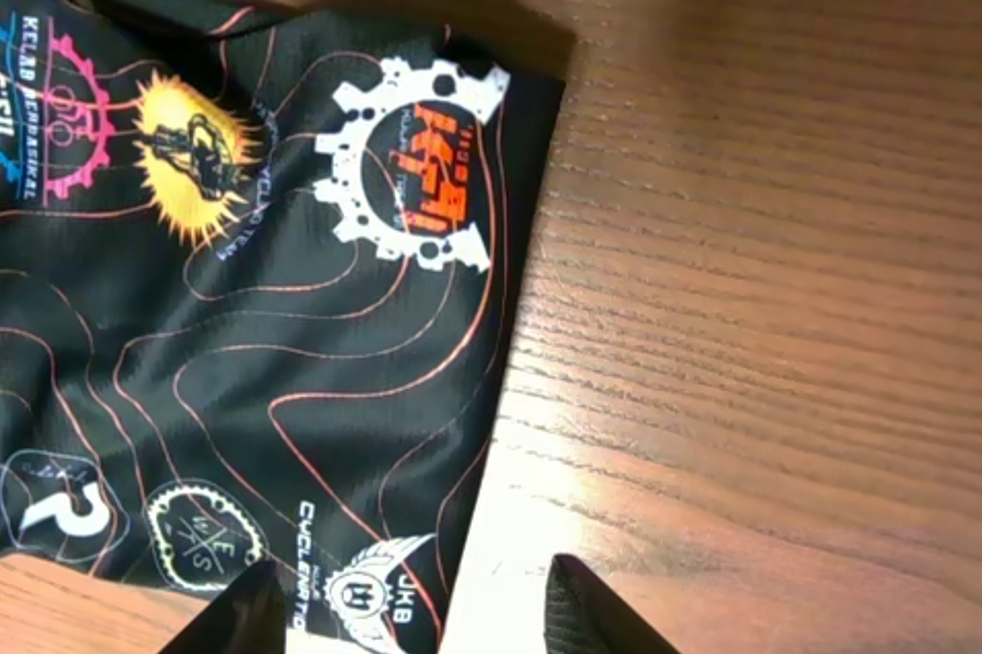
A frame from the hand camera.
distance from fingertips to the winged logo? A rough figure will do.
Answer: 108 millimetres
